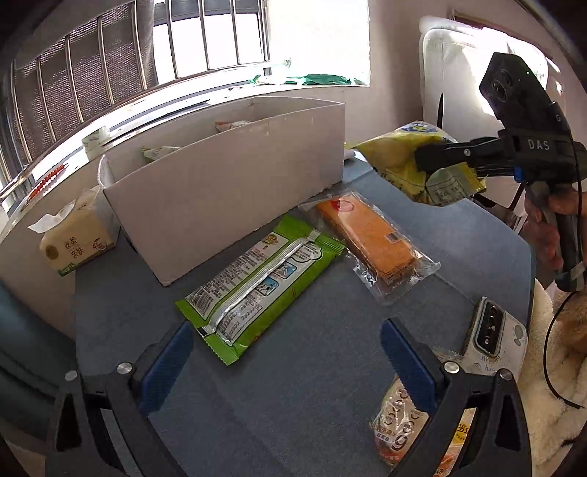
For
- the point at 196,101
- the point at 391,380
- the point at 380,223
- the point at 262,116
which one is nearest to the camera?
the point at 391,380

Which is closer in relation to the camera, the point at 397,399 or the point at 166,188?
the point at 397,399

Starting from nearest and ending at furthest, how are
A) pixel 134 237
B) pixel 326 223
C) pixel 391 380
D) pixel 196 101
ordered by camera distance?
1. pixel 391 380
2. pixel 134 237
3. pixel 326 223
4. pixel 196 101

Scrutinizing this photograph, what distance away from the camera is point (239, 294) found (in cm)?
17.7

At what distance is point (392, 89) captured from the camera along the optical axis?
626 millimetres

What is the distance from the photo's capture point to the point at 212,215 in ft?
0.668

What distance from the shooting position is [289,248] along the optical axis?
21.0cm

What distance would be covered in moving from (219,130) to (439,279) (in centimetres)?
39.3

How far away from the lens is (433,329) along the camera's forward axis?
0.155 metres

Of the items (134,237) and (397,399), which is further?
(134,237)

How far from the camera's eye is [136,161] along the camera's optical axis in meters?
0.270

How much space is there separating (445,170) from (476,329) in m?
0.135

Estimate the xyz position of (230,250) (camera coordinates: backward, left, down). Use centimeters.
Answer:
(-23.5, 6.3, -0.4)

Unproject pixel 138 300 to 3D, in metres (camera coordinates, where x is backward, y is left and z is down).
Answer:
(-0.194, 0.158, 0.048)

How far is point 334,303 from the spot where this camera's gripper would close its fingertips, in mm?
64

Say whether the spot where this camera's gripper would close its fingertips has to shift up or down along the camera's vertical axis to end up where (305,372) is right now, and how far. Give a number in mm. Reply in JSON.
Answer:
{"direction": "down", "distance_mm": 49}

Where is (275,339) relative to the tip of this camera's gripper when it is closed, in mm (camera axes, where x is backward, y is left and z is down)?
(-34, 11, 30)

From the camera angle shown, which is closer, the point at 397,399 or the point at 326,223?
the point at 397,399

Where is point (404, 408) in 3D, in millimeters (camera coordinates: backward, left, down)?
(-101, -70, 94)

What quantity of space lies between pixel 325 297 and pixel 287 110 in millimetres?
301

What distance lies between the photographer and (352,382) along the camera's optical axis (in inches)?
5.36

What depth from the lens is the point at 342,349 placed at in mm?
154

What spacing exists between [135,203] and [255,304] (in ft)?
0.411

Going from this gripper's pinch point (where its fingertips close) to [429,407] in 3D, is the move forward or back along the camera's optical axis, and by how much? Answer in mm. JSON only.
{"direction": "back", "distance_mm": 77}

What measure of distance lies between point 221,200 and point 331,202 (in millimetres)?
129

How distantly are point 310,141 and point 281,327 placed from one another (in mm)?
201

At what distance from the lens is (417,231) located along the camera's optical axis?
237mm
